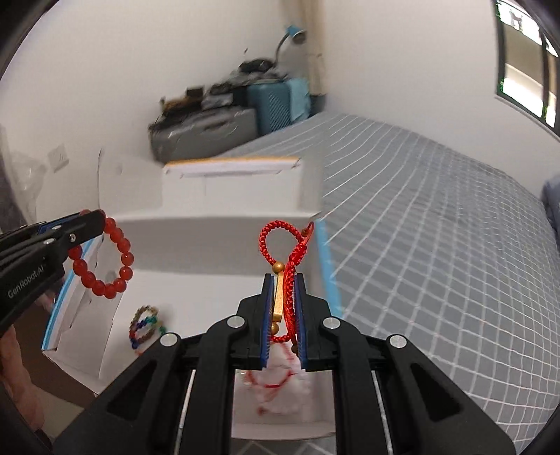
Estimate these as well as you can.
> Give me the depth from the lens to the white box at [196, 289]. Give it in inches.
Somewhere near 12.2 inches.
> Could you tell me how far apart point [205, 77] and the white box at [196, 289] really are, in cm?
100.4 centimetres or so.
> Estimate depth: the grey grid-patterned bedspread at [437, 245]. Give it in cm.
I'd estimate 40.1 centimetres.
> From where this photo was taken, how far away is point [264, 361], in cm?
It's 6.5 centimetres away.
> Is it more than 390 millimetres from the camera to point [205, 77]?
Yep
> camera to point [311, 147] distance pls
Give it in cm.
The camera is 79.6 centimetres from point [311, 147].
